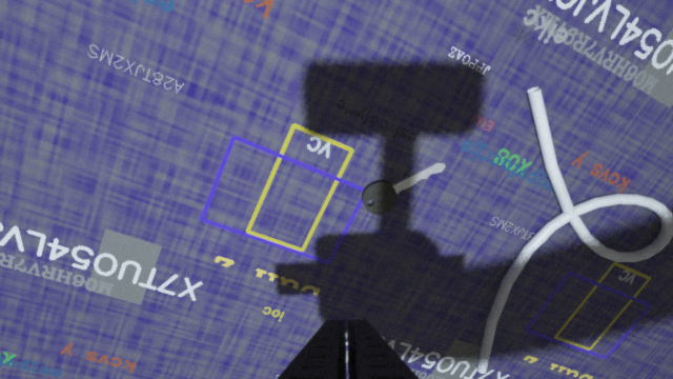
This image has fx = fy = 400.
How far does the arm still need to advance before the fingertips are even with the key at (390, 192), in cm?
9.2 centimeters
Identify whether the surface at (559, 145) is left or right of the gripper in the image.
Right
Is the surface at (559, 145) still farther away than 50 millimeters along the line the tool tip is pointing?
Yes
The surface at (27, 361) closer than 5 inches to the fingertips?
No
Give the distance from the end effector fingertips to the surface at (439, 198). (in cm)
11.7 centimeters
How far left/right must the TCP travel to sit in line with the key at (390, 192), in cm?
Right: 2.5 centimeters
